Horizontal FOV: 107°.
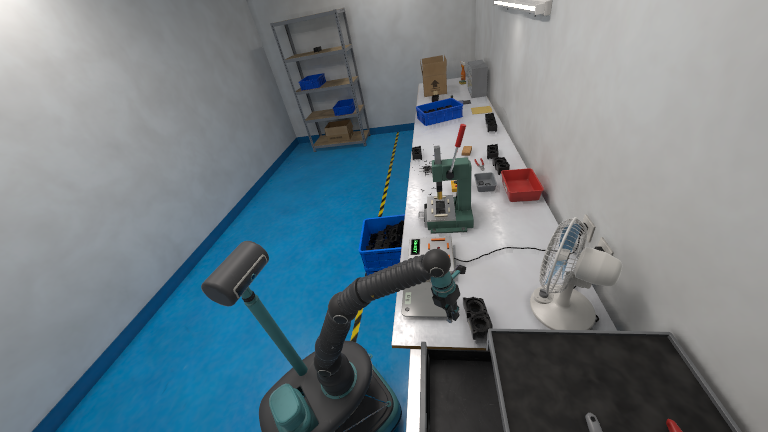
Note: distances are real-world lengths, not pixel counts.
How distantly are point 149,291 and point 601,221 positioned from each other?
10.416 ft

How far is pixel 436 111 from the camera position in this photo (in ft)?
8.811

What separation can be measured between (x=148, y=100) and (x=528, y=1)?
119.36 inches

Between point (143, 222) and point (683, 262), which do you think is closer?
point (683, 262)

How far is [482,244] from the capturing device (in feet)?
4.602

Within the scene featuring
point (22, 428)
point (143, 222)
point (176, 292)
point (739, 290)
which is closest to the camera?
point (739, 290)

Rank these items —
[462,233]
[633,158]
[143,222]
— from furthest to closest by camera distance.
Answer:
[143,222] > [462,233] > [633,158]

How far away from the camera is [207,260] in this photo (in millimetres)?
2912

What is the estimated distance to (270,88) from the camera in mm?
4390

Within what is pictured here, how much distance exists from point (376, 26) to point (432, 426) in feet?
14.741

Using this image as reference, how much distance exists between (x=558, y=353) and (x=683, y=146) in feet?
1.977

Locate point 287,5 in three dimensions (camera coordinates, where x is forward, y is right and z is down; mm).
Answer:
(3911, -1323, -2885)

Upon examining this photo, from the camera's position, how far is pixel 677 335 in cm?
74.8

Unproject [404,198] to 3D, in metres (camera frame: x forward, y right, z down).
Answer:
(3.198, 0.230, -0.196)

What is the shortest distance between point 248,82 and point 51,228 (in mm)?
2800

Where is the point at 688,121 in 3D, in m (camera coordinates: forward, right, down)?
(0.677, 0.722, -0.224)

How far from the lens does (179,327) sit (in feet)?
7.497

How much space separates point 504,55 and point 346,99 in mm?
2753

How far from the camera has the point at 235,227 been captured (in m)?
3.315

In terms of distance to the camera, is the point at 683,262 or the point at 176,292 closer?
the point at 683,262

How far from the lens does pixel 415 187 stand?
1919mm

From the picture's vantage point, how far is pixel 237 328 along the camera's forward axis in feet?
7.159
